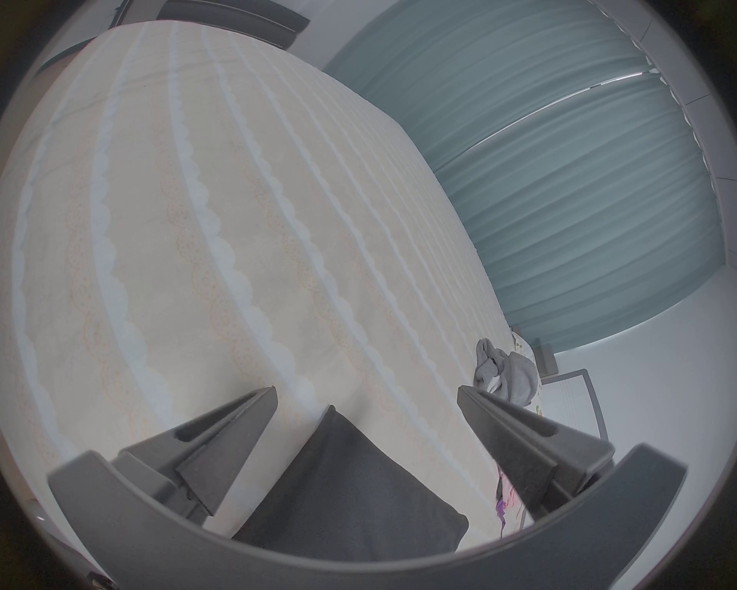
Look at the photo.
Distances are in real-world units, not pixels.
The vector from the spot at (517, 184) to the spot at (335, 149) has a length of 135 centimeters.
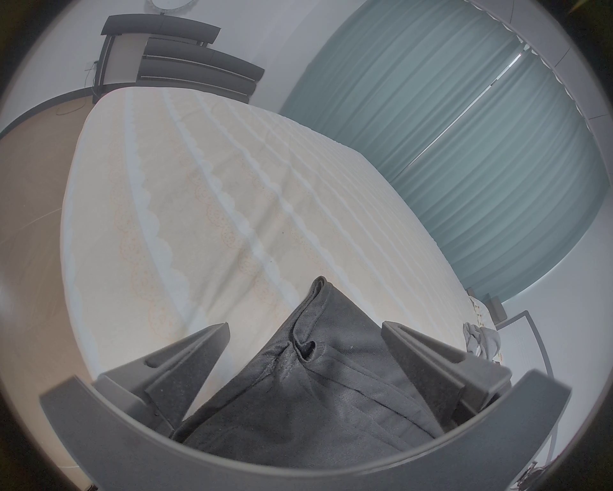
The vector from the spot at (290, 140) to the spot at (311, 335) has a length of 43 centimeters.
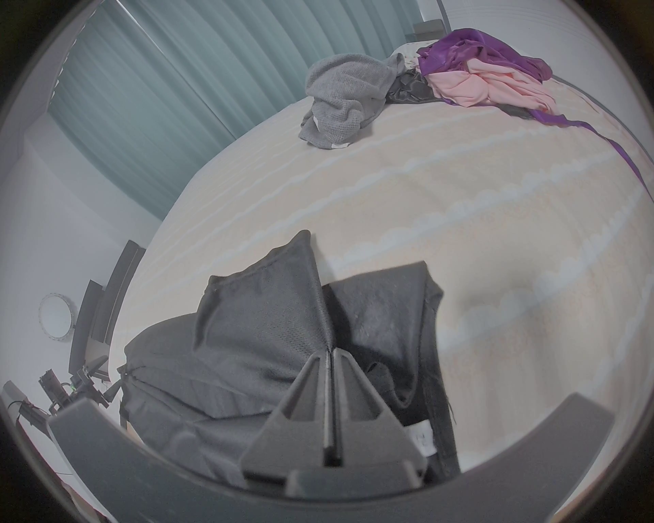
The vector from the spot at (414, 168) to the spot at (226, 143) has a length of 169 centimeters.
